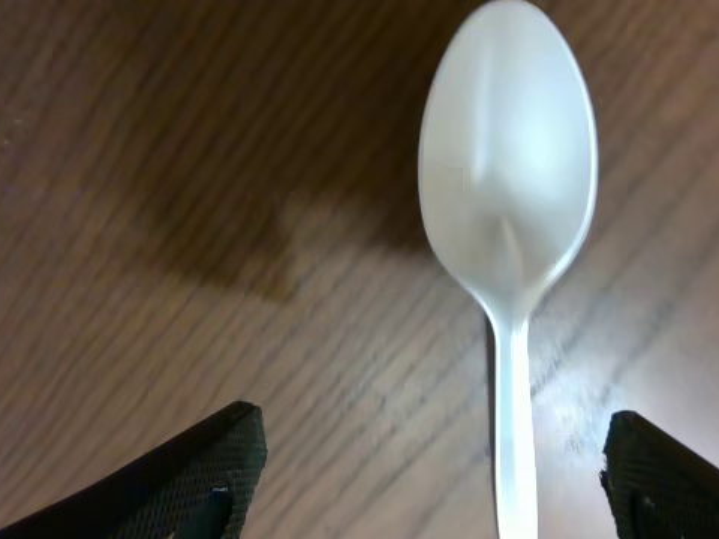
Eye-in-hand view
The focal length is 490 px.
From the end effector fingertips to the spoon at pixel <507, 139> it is 6.3 centimetres.
